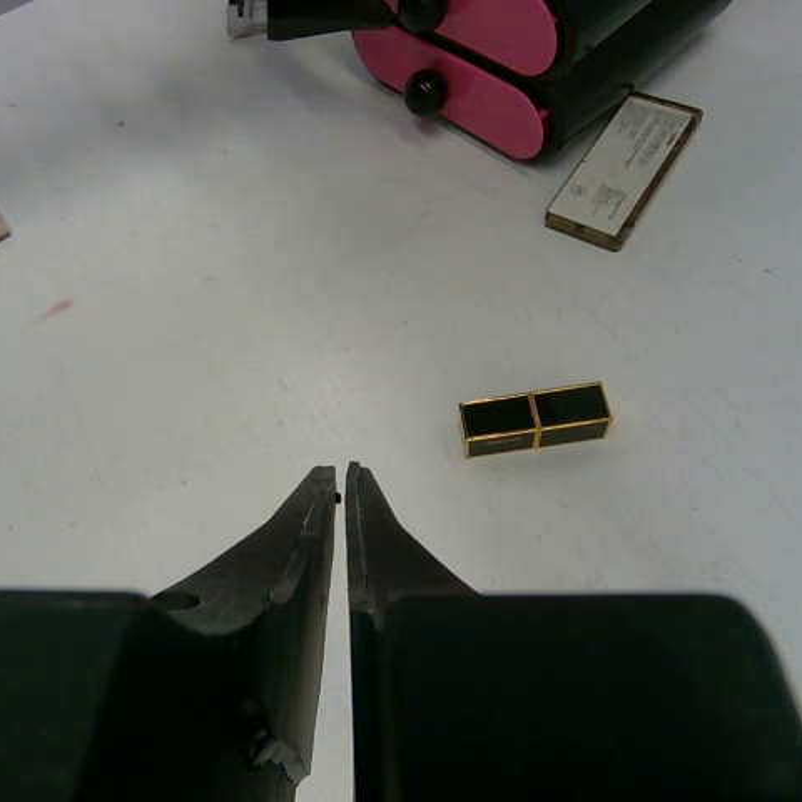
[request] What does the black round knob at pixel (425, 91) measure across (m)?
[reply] around 0.028m
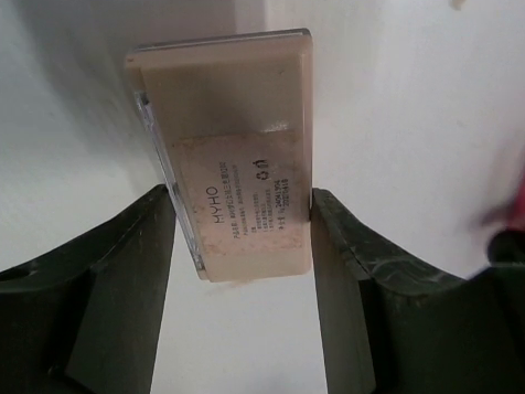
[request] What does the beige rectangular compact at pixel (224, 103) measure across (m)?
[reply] around 0.043m
